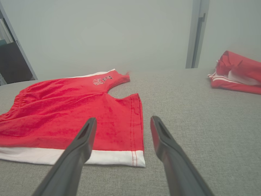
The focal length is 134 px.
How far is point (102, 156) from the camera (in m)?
0.19
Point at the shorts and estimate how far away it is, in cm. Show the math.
Position in the image: (70, 114)
Opposite edges: (0, 115), (142, 118)
Apparent span = √((142 - 0)² + (118 - 115)²) = 142 px
Physical span ≈ 28.0 cm
Depth = focal length · physical span / apparent span = 134 · 28.0 / 142 = 26.4 cm
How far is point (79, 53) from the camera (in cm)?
76.1
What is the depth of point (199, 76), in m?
0.37
